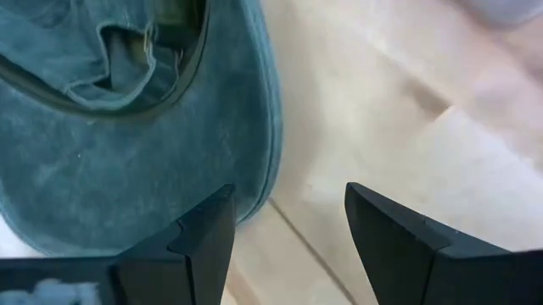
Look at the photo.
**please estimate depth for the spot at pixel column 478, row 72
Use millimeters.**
Its depth is about 111 mm.

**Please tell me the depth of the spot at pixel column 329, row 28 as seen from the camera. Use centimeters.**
13.7 cm or so.

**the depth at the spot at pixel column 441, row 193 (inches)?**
It's about 4.3 in away.

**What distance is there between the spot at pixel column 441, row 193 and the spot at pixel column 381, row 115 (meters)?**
approx 0.040 m

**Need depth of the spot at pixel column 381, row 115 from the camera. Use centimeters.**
It's about 12.1 cm away.

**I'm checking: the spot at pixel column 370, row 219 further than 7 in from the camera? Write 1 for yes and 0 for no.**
0

